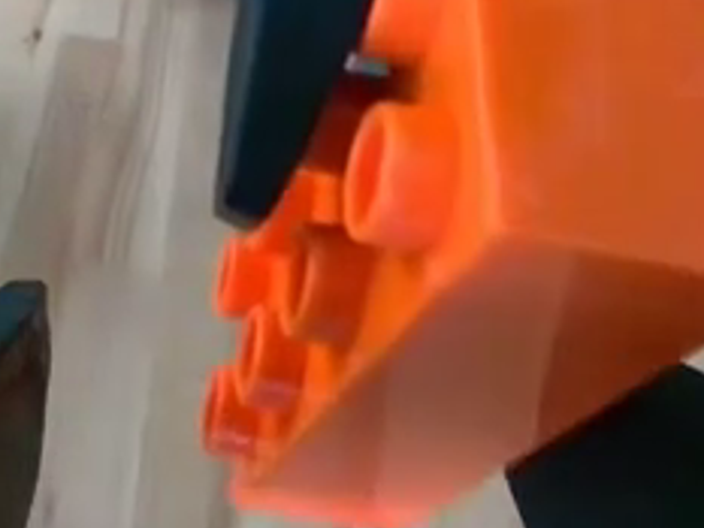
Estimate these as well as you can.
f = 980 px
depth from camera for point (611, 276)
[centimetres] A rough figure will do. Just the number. 7
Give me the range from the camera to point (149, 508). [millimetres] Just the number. 395
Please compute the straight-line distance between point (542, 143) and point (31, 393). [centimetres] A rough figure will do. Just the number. 5
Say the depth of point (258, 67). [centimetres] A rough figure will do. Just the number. 9
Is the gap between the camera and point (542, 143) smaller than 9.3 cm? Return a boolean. true
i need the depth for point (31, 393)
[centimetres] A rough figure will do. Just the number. 9
